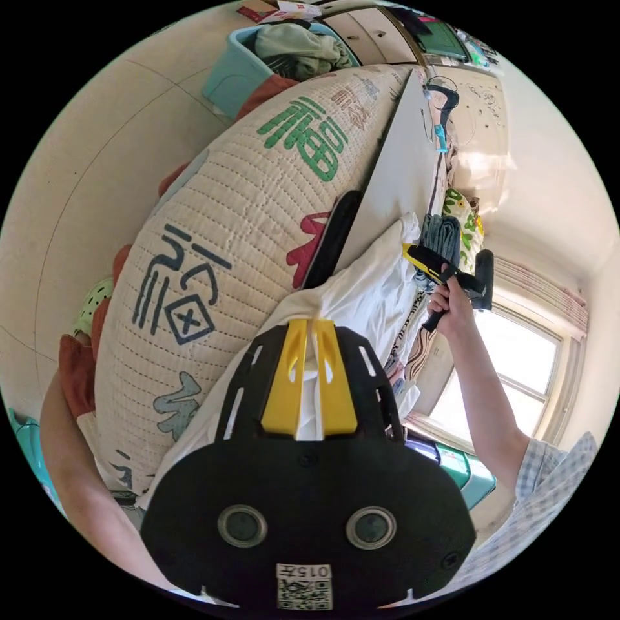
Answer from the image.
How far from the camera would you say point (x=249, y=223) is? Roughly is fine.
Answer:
Roughly 13 cm from the viewpoint.
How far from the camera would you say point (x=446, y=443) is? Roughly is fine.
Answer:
Roughly 118 cm from the viewpoint.
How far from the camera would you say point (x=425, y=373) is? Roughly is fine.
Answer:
Roughly 166 cm from the viewpoint.
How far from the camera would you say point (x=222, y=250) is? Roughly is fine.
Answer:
Roughly 12 cm from the viewpoint.
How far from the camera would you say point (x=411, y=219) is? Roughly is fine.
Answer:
Roughly 31 cm from the viewpoint.
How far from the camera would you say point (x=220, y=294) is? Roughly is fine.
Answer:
Roughly 13 cm from the viewpoint.
